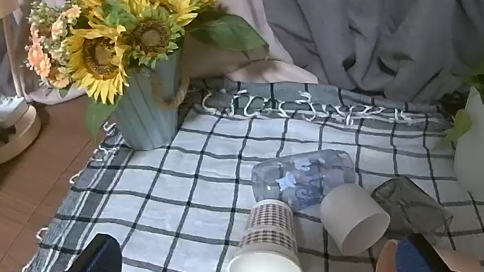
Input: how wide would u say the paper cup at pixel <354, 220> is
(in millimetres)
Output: Something like 61 millimetres.
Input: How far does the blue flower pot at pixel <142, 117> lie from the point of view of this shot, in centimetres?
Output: 47.2 centimetres from the camera.
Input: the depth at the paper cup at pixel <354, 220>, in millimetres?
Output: That's 338 millimetres.
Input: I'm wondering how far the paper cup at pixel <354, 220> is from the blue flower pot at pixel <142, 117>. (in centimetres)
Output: 32.6 centimetres
